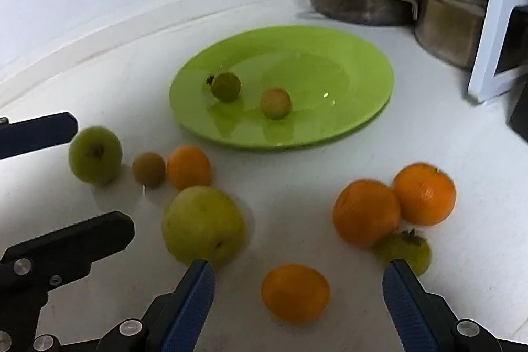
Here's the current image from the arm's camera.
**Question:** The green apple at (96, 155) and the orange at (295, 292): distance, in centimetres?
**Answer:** 18.9 cm.

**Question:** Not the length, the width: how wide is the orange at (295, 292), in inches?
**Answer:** 1.4 in.

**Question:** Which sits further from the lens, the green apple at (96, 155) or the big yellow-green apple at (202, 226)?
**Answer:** The green apple.

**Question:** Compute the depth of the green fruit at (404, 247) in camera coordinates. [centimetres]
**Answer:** 16.8 cm.

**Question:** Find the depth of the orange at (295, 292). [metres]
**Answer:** 0.154 m.

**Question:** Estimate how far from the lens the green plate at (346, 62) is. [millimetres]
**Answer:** 332 mm.

